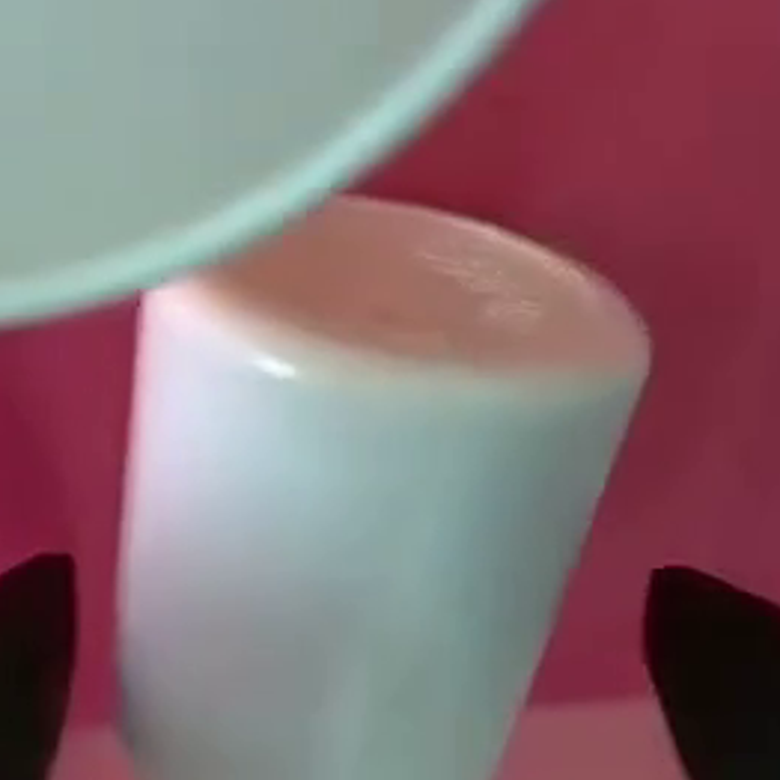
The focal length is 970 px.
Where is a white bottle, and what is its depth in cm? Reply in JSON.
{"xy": [373, 558], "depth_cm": 7.8}
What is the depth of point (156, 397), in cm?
8.2
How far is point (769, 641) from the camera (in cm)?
8.5
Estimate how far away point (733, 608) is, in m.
0.09
